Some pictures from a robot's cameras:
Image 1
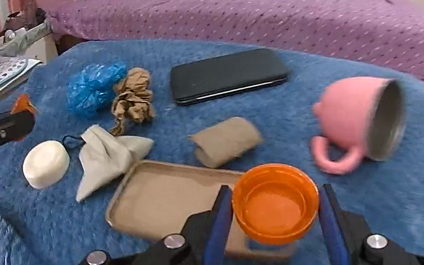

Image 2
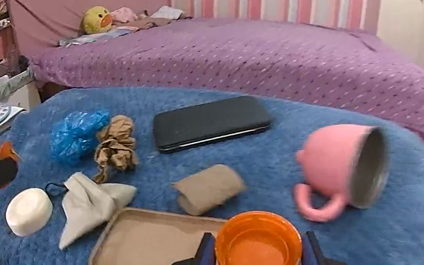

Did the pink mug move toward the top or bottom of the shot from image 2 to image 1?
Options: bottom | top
top
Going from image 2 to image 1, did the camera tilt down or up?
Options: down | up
down
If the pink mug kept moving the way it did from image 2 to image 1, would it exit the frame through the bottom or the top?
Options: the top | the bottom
the top
